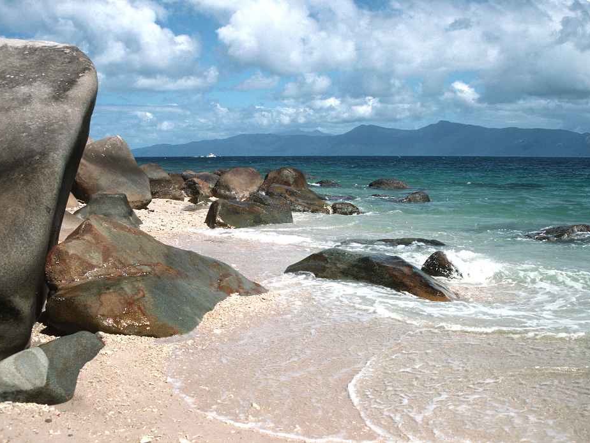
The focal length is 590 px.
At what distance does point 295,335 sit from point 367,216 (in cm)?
1444

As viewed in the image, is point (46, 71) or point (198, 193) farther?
point (198, 193)

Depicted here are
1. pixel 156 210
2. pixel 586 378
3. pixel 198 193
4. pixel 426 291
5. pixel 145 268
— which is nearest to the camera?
pixel 586 378

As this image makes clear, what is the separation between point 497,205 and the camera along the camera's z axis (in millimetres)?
24813

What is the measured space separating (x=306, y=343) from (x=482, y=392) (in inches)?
74.4

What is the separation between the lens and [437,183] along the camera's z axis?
42969 mm

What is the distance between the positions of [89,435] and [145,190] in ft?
47.2

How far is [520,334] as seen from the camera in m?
6.50

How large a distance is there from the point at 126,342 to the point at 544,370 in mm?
3976

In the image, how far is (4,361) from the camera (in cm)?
438

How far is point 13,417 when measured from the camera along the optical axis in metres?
4.01

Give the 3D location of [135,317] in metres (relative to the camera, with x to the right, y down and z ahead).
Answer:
(-1.62, 0.97, 5.98)

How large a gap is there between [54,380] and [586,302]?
7123mm

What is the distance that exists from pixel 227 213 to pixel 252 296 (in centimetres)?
802

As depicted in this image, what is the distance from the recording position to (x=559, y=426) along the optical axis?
4.32 meters

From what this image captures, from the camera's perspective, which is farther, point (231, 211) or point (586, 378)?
point (231, 211)

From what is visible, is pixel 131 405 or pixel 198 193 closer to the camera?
pixel 131 405

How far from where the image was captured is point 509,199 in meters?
28.4

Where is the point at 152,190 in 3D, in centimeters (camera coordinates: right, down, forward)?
(-556, -120, 2300)

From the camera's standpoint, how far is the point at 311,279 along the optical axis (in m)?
8.97

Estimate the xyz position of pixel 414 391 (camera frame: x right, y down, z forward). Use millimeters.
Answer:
(1003, 1430, 4908)

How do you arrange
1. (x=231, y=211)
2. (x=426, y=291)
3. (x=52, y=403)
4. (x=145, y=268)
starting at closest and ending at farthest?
(x=52, y=403)
(x=145, y=268)
(x=426, y=291)
(x=231, y=211)

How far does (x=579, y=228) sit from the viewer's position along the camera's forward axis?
51.9ft
